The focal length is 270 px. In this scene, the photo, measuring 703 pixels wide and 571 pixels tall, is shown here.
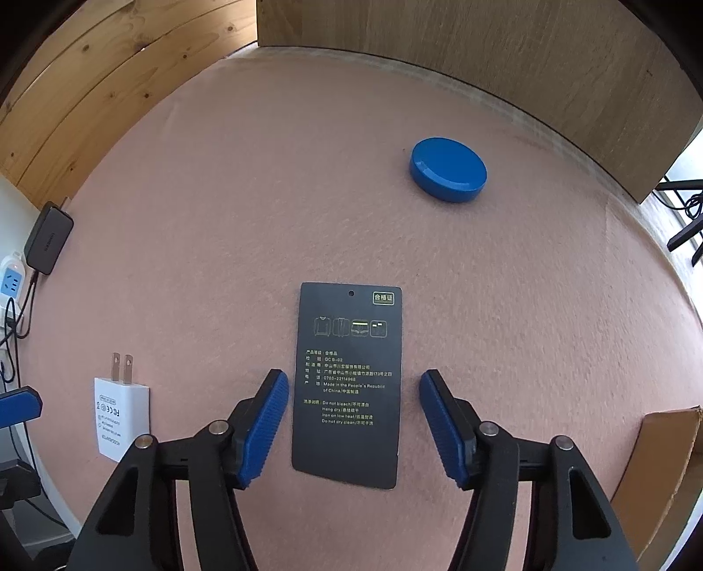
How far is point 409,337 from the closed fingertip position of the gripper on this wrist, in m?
0.033

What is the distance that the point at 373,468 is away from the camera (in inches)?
4.46

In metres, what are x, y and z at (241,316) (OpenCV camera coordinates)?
(-0.064, 0.009, 0.145)

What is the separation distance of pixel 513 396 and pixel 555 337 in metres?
0.047

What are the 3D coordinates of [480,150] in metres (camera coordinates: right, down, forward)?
(0.097, -0.115, 0.168)

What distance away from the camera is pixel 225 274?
0.153m

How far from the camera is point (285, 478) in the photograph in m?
0.119

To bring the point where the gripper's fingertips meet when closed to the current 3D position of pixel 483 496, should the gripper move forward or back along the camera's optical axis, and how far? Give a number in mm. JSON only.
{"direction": "back", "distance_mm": 82}

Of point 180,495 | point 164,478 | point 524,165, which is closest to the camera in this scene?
point 164,478

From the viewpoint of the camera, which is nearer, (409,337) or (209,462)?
(209,462)

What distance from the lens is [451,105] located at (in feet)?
0.607

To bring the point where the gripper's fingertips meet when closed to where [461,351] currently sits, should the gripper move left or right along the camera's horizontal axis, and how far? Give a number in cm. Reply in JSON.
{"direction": "right", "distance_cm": 5.6}

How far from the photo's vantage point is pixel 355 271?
0.484 ft

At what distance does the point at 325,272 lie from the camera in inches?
5.87

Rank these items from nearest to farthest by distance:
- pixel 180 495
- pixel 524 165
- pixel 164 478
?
pixel 164 478
pixel 180 495
pixel 524 165

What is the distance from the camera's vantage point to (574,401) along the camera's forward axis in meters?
0.123

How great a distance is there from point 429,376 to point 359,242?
8.4 cm

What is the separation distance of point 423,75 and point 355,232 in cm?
20.7

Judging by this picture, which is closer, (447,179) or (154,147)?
(447,179)

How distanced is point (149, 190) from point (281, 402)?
22.1cm

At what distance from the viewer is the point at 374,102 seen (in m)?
0.187

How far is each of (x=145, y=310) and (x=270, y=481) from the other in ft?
0.453

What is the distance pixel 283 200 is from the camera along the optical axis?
0.542ft

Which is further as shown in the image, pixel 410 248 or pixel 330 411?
pixel 410 248

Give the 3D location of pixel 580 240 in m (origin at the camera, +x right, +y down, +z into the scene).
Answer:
(0.171, -0.045, 0.147)

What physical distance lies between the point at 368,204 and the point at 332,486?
16.3 centimetres

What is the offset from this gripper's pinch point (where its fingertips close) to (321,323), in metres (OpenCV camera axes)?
(-0.017, -0.025, 0.003)
